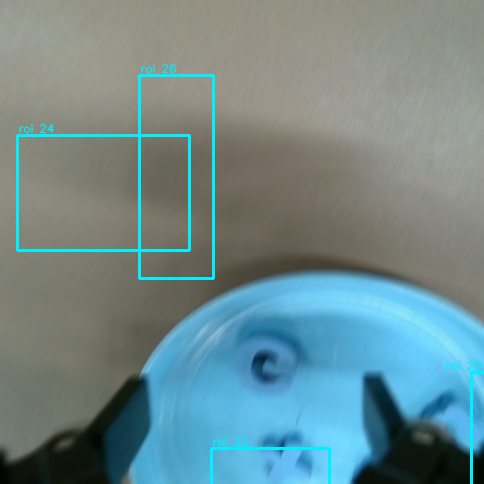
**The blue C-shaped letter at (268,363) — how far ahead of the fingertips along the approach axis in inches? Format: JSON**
{"estimate_in": 1.1}

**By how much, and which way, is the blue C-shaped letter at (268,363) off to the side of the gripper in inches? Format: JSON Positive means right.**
{"right_in": 0.2}

